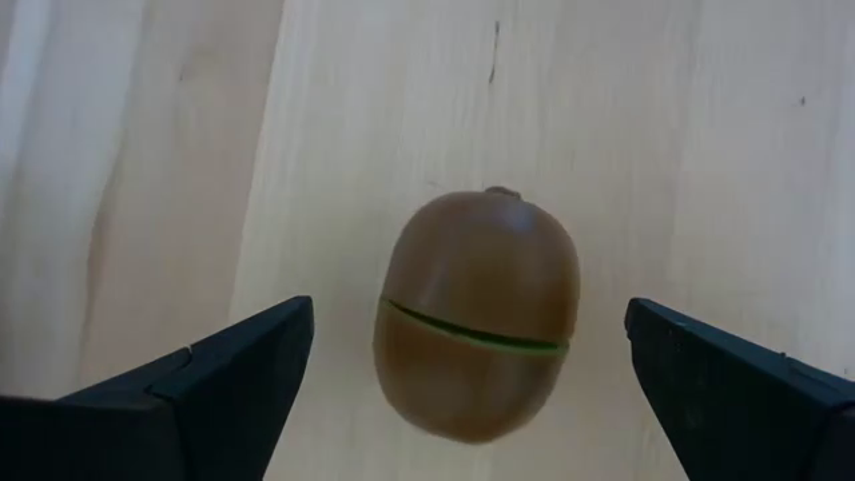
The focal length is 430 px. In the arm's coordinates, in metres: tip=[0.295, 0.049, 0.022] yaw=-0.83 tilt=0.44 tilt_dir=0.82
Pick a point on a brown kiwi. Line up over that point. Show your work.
Brown kiwi: at (476, 321)
Spot straight below the gripper: (471, 320)
Offset right in the picture ≈ 0.000 m
Offset up in the picture ≈ 0.001 m
Picture right, in the arm's axes = (cos(yaw), sin(yaw)) = (cos(-0.83), sin(-0.83)) = (0.675, -0.738)
Picture up, in the arm's axes = (-sin(yaw), cos(yaw)) = (0.738, 0.675)
Move = offset right × picture right + offset up × picture up = 0.000 × (0.675, -0.738) + 0.001 × (0.738, 0.675) = (0.001, 0.001) m
New position = tip + move = (0.295, 0.049) + (0.001, 0.001) = (0.296, 0.050) m
Length of the move = √(0.001² + 0.001²) = 0.001 m
Lined up before moving (within 0.02 m)? 0.001 < 0.02, so yes
